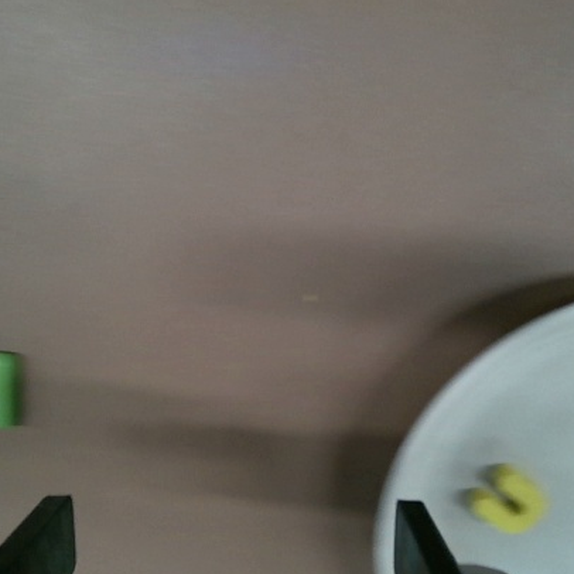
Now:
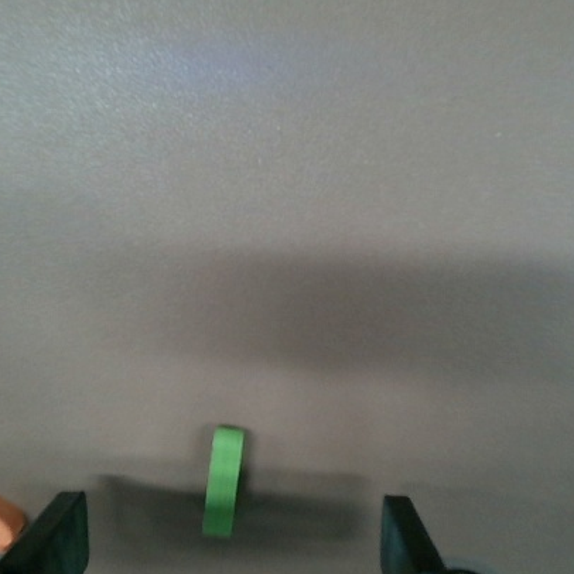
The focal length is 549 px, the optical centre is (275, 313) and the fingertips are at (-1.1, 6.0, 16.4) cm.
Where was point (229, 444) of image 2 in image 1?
[1, 364]
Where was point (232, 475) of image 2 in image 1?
[4, 384]
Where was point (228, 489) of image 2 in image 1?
[4, 394]
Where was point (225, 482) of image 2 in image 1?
[1, 389]
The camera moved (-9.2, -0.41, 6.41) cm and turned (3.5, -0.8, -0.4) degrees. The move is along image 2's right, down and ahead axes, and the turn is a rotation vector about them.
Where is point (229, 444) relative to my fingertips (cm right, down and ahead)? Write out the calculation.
In image 1: (1, 364)
Lens distortion: small
With the camera's turn undone = (1, 364) rotated by (-3.5, 0.8, 0.4) degrees = (8, 396)
Shift in x = 8 - 229 = -221 px
Pixels from centre = 8 - 275 = -267 px
Depth = (focal length * move right - pixels from centre * move ahead) / shift = (549 * (-9.2) - (-267) * 6.41) / (-221) = (-5050.8 - (-1711.47)) / (-221) = -3339.33 / (-221) = 15.1 cm
Right of the camera = (x - centre x) * depth / focal length = (229 - 275) * 15.1 / 549 = -1.3 cm
Down from the camera = (y - centre y) * depth / focal length = (444 - 313) * 15.1 / 549 = 3.6 cm
From the fingertips = (right, down, depth) - fingertips = (-1.3, 3.6, 15.1) - (-1.1, 6.0, 16.4) = (-0.2, -2.4, -1.3) cm
Would closing now pinch that exact spot? no
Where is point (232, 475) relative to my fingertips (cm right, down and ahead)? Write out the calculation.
In image 1: (4, 384)
Lens distortion: small
With the camera's turn undone = (4, 384) rotated by (-3.5, 0.8, 0.4) degrees = (10, 416)
Shift in x = 10 - 232 = -222 px
Pixels from centre = 10 - 275 = -265 px
Depth = (focal length * move right - pixels from centre * move ahead) / shift = (549 * (-9.2) - (-265) * 6.41) / (-222) = (-5050.8 - (-1698.65)) / (-222) = -3352.15 / (-222) = 15.1 cm
Right of the camera = (x - centre x) * depth / focal length = (232 - 275) * 15.1 / 549 = -1.2 cm
Down from the camera = (y - centre y) * depth / focal length = (475 - 313) * 15.1 / 549 = 4.5 cm
From the fingertips = (right, down, depth) - fingertips = (-1.2, 4.5, 15.1) - (-1.1, 6.0, 16.4) = (-0.1, -1.5, -1.3) cm
Would closing now pinch that exact spot? maybe
